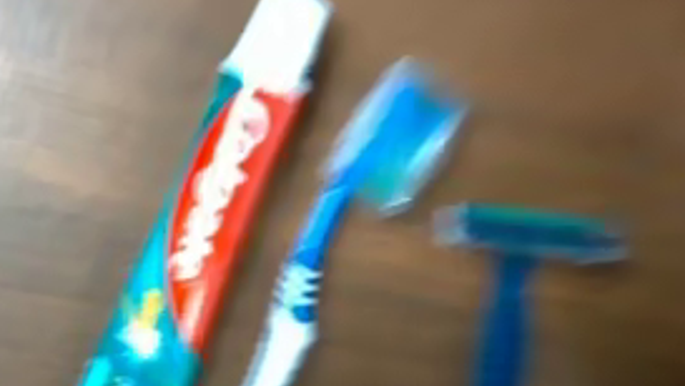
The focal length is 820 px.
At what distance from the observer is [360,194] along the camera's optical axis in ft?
0.726

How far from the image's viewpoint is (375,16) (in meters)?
0.224

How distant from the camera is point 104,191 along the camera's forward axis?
0.726 ft

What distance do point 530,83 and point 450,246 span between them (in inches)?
1.91

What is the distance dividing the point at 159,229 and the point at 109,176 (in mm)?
25

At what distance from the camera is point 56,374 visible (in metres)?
0.222

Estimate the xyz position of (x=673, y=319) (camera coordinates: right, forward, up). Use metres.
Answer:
(0.093, 0.233, -0.036)

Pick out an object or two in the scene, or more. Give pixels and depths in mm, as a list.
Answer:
- blue toothbrush (284, 347): 215 mm
- toothpaste tube (194, 246): 204 mm
- blue razor (498, 384): 226 mm

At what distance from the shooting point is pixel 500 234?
0.705 ft

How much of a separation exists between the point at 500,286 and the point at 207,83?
3.85 inches

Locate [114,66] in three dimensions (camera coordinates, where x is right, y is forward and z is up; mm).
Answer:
(-62, 220, 34)

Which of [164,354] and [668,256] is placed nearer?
[164,354]

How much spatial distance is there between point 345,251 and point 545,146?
6.1cm

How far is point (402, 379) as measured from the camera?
229 millimetres

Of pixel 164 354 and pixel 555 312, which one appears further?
pixel 555 312

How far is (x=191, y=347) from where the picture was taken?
0.210 metres

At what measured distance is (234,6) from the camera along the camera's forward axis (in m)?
0.221
